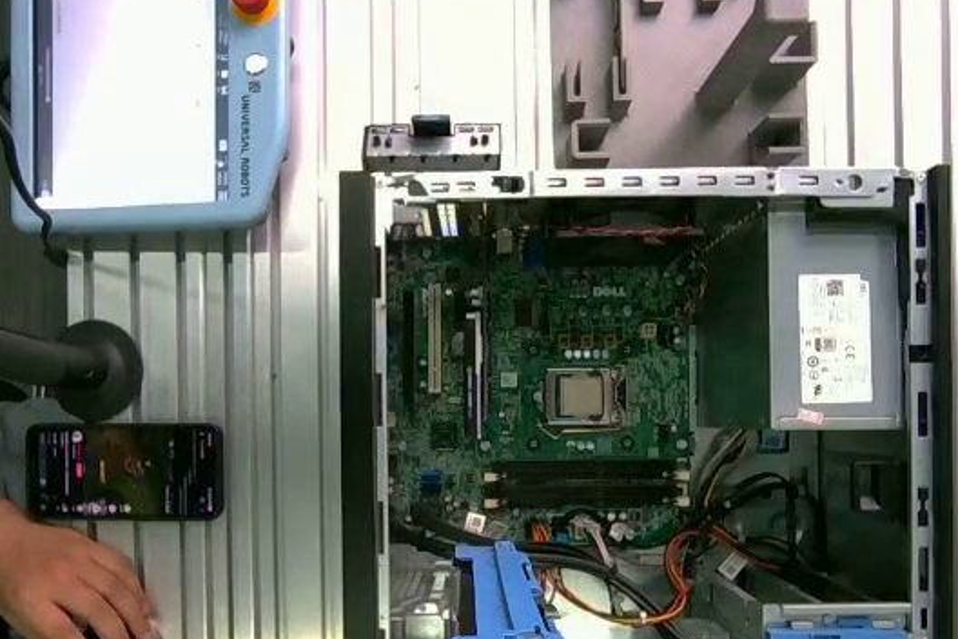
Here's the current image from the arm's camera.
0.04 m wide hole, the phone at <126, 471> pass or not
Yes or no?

No.

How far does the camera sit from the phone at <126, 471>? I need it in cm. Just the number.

58.7

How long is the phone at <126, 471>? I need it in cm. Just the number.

16.4

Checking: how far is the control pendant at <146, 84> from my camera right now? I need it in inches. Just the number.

22.3

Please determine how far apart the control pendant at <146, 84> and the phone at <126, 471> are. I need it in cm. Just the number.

31.1

